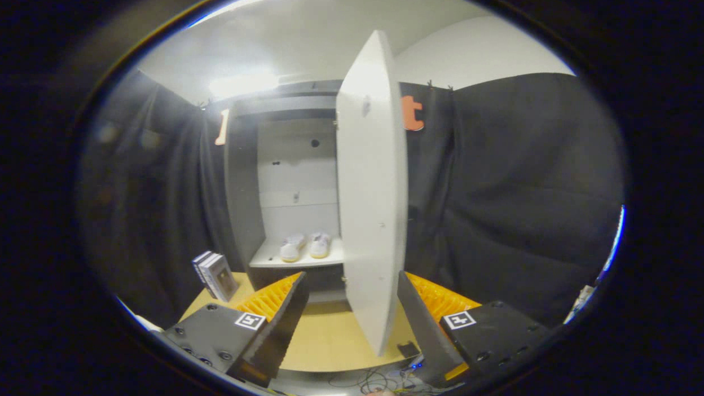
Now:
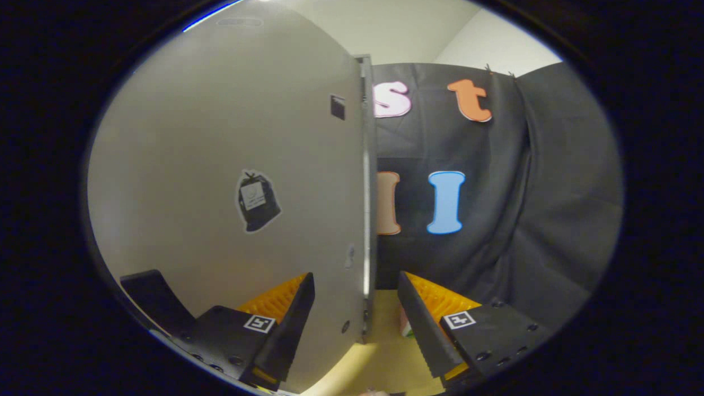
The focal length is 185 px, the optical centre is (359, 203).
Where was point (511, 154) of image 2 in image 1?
[438, 155]
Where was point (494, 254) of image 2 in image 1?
[431, 230]
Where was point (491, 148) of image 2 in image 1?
[421, 150]
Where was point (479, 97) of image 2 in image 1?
[416, 111]
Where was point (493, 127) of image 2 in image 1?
[425, 134]
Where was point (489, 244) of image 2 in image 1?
[425, 223]
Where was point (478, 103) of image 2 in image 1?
[414, 115]
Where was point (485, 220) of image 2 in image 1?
[419, 204]
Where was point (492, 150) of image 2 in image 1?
[422, 152]
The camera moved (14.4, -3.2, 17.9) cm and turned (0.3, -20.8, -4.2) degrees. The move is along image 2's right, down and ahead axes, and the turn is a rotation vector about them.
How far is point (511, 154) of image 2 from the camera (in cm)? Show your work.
Same point in image 1: (438, 155)
Lens distortion: too large to triangulate
Estimated depth: about 55.3 cm
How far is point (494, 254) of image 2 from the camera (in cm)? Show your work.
Same point in image 1: (431, 230)
Lens distortion: too large to triangulate
Estimated depth: about 67.6 cm
